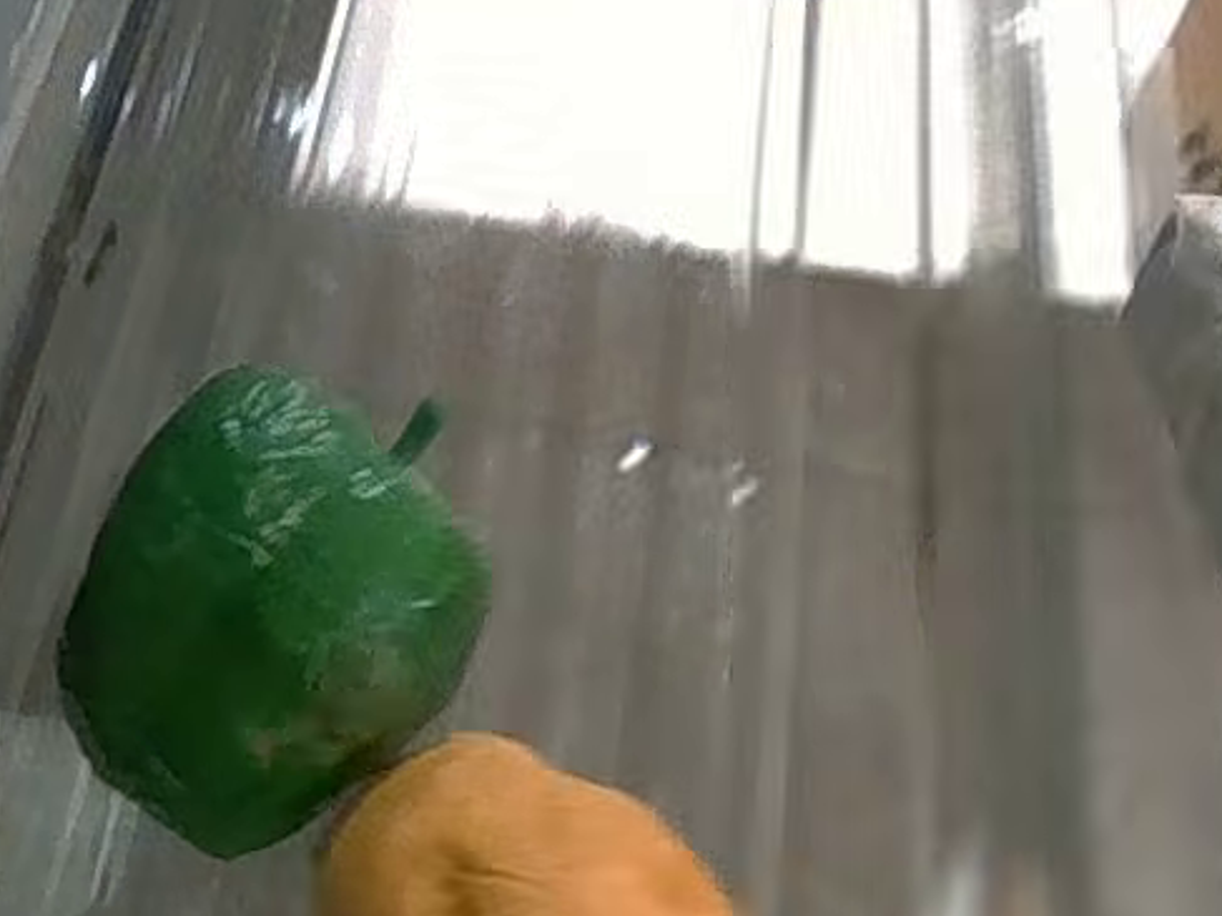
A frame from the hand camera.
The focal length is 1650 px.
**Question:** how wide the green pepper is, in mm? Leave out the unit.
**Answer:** 80

